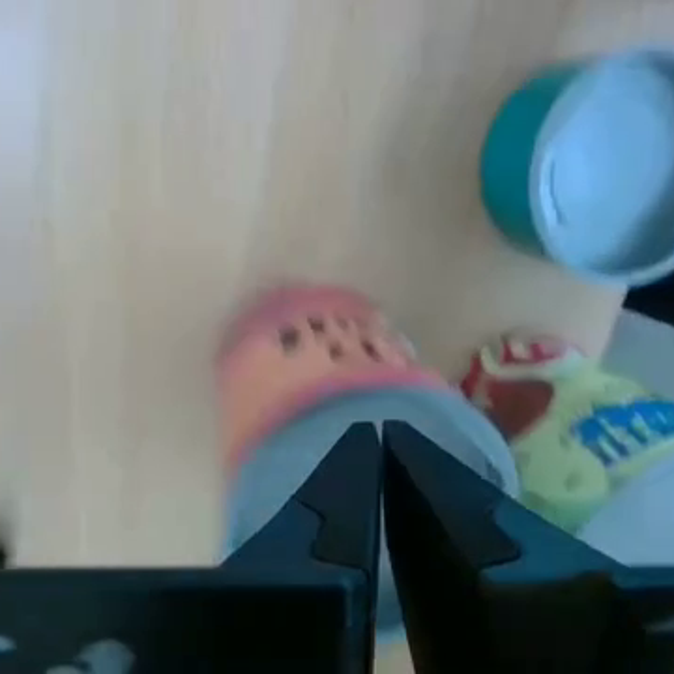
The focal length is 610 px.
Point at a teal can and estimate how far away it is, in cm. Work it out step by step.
Pixel: (609, 165)
Edge pixels: (612, 55), (612, 281)
Span in pixels = 281 - 55 = 226 px
Physical span ≈ 6.2 cm
Depth = focal length · physical span / span in pixels = 610 · 6.2 / 226 = 16.7 cm
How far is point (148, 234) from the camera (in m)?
0.18
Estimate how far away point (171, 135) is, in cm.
17.1
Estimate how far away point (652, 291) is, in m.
0.69
